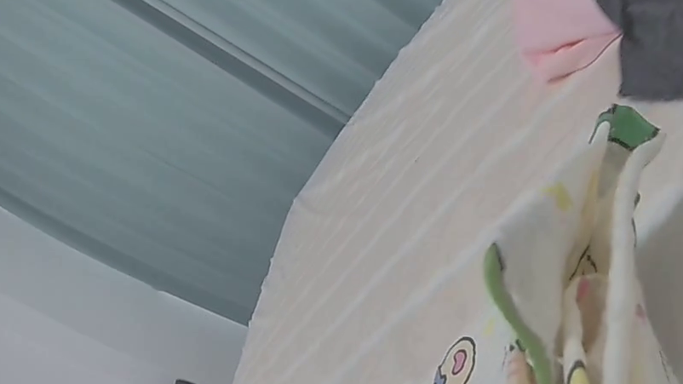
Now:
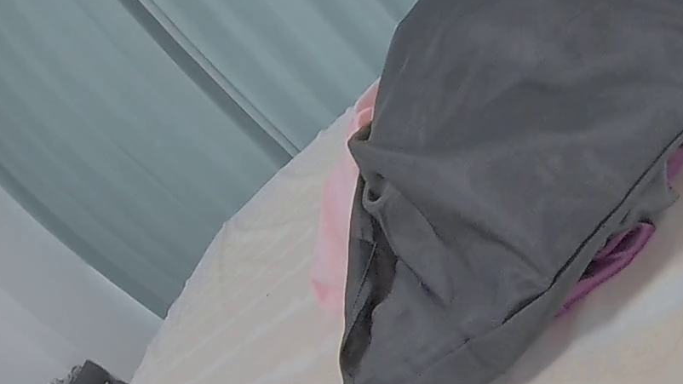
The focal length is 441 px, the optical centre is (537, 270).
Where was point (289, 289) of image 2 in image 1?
[447, 137]
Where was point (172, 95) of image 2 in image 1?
[212, 95]
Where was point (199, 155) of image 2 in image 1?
[251, 147]
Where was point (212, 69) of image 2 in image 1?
[248, 58]
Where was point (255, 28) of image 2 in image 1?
[283, 7]
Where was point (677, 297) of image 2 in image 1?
out of view
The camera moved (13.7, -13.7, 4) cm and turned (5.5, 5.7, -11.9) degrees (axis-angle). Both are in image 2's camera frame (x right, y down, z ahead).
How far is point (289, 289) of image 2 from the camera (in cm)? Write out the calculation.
Same point in image 1: (447, 137)
Lens distortion: too large to triangulate
Depth by eye ≈ 40.9 cm
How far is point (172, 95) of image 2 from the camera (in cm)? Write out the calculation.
Same point in image 1: (212, 95)
Lens distortion: too large to triangulate
Depth by eye ≈ 125.9 cm
